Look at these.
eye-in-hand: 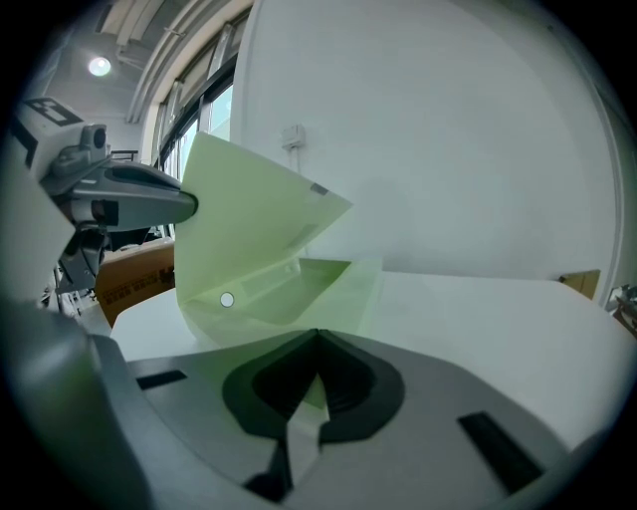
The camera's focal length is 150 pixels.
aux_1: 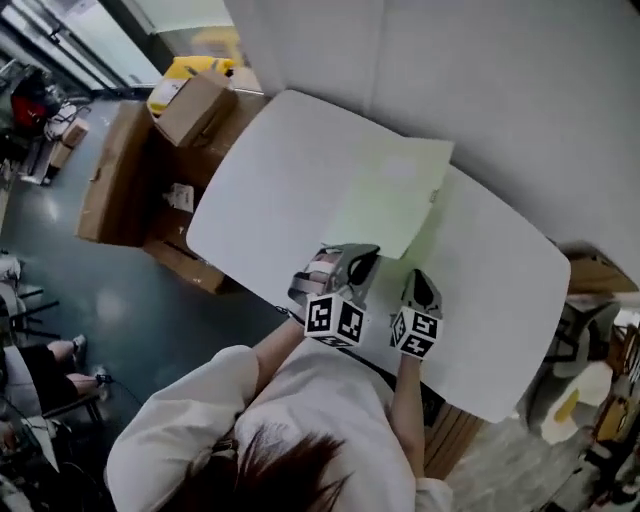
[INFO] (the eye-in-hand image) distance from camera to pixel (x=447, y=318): 18.5 centimetres.
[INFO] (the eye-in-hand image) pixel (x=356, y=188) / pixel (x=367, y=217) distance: 9.7 centimetres.
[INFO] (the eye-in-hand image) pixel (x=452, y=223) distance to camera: 34.4 centimetres.
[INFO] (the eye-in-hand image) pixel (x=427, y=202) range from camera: 36.2 centimetres.
